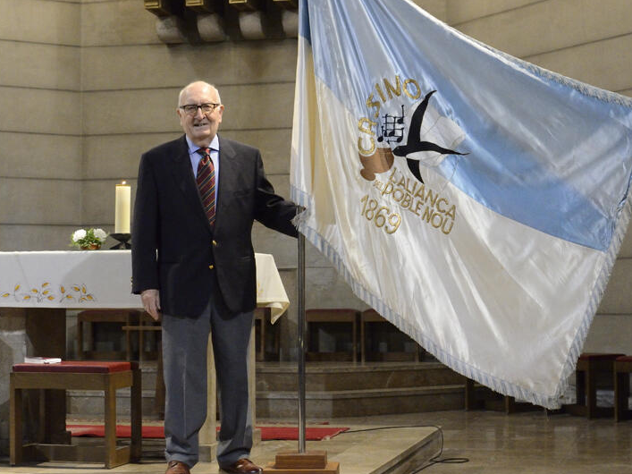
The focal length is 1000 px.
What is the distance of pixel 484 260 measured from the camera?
3.69 metres

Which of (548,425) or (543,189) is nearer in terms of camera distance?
(543,189)

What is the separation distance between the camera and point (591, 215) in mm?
3578

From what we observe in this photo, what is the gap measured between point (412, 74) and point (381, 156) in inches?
13.5

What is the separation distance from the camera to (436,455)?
5.52 meters

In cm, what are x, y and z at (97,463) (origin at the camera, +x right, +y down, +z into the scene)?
(-101, 105, 466)

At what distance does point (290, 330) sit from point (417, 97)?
489 centimetres

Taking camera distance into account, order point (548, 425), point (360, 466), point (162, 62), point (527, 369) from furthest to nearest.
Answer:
1. point (162, 62)
2. point (548, 425)
3. point (360, 466)
4. point (527, 369)

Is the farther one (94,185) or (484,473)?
(94,185)

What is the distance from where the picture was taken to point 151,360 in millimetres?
8533

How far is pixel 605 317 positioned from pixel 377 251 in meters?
4.18

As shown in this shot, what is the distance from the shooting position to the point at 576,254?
3571 mm

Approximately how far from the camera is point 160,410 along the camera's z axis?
668 centimetres

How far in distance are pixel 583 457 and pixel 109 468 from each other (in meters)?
2.55

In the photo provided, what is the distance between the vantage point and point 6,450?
4.90 m

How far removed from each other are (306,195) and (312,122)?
31 centimetres

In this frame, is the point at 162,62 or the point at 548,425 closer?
the point at 548,425

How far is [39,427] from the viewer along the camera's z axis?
193 inches

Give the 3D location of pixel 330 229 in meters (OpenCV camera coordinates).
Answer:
(0.06, -0.03, 3.95)

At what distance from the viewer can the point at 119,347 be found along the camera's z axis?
883 centimetres

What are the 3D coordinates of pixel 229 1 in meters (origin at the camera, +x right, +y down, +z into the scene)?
(-0.74, -2.02, 8.57)

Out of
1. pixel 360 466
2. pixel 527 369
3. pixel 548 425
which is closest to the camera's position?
pixel 527 369

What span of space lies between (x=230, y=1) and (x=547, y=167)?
17.7 feet
